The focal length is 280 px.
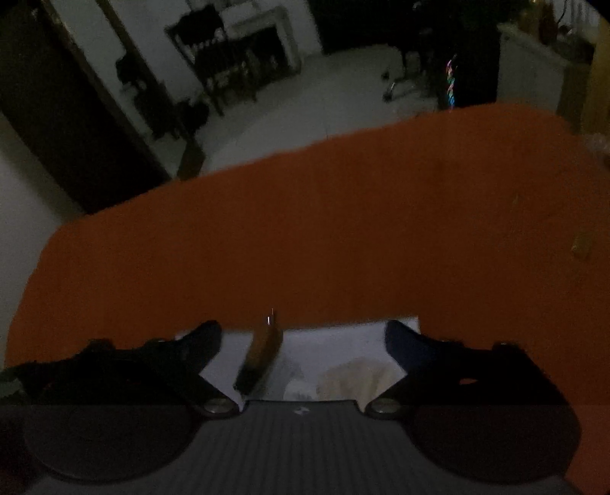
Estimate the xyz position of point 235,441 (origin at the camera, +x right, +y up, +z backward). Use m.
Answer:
(-0.015, -0.036, -0.047)

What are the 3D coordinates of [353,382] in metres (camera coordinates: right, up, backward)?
(0.045, -0.125, -0.277)

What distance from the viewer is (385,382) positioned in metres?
0.269

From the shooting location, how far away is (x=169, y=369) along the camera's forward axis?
72 millimetres

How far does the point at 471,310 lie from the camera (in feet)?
1.021

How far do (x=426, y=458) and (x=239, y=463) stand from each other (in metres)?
0.035

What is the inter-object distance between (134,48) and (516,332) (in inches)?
97.07

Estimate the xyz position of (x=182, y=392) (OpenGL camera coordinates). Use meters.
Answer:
(-0.033, -0.034, -0.063)

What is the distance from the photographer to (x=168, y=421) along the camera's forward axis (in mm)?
50

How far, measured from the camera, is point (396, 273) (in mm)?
368

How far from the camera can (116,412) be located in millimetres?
49

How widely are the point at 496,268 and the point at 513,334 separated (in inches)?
3.81

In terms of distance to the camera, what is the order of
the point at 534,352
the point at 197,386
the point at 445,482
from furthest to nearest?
the point at 534,352 > the point at 197,386 > the point at 445,482

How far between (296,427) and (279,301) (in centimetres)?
33.8

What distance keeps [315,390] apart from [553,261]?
1.257 feet

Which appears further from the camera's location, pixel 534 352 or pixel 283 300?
pixel 283 300

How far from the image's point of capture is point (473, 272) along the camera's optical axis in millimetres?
337

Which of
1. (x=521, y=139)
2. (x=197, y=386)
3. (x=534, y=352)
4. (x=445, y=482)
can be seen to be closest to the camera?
(x=445, y=482)

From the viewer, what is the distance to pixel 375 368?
11.07 inches

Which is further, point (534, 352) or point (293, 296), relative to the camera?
point (293, 296)

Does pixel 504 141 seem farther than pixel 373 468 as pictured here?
Yes

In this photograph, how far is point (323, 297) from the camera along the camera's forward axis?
1.231 feet
